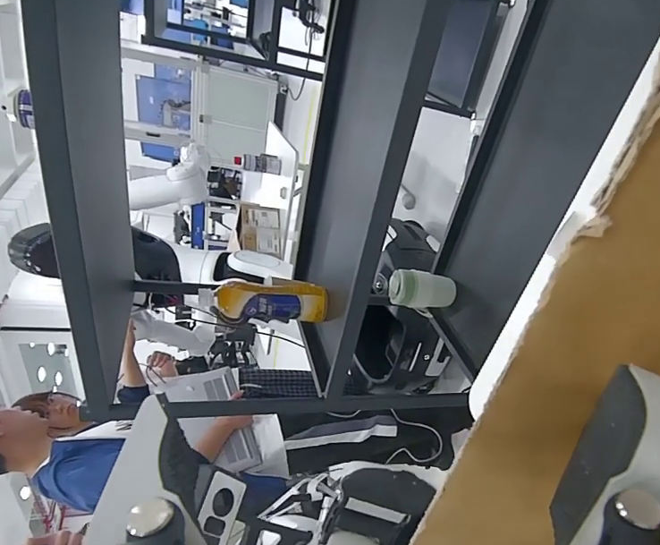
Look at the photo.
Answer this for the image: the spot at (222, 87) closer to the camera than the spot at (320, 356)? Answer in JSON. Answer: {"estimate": false}
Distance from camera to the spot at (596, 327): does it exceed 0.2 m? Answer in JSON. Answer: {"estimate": false}
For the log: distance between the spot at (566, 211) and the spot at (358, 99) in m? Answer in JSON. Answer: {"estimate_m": 0.374}
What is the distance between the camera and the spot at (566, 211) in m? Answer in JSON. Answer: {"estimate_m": 0.685}
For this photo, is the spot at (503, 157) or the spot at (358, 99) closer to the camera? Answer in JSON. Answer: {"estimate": "spot at (358, 99)"}
